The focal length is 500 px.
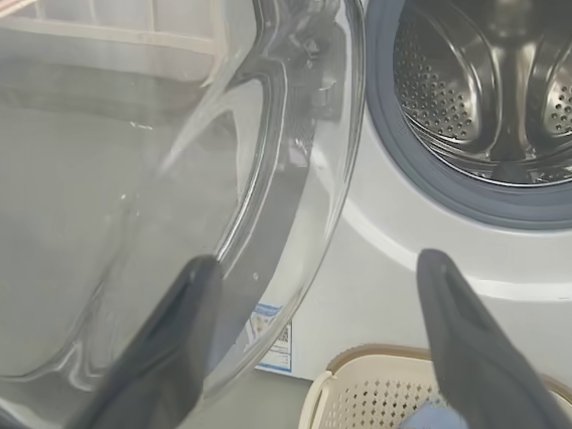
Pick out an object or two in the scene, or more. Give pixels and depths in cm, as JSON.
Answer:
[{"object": "basket", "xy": [333, 414], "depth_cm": 56.1}]

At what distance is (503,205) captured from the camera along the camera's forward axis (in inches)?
19.03

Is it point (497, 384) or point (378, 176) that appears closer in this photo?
point (497, 384)

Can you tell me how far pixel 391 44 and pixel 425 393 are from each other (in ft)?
1.284

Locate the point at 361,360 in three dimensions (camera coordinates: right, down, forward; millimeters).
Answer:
(85, 165, 567)

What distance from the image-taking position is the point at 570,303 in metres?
0.492

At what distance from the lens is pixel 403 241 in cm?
53.2

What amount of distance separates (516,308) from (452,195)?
14.2 centimetres

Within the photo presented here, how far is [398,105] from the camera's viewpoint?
1.505ft

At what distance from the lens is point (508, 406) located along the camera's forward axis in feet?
0.247

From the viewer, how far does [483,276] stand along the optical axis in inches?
20.66

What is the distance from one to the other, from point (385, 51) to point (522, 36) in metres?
0.128

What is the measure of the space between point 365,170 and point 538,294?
22.4 cm

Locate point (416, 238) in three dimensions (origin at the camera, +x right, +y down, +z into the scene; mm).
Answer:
(139, 26, 525)

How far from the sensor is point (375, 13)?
1.342 feet

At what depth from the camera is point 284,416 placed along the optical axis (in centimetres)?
65.1

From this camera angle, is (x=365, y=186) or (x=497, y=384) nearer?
(x=497, y=384)
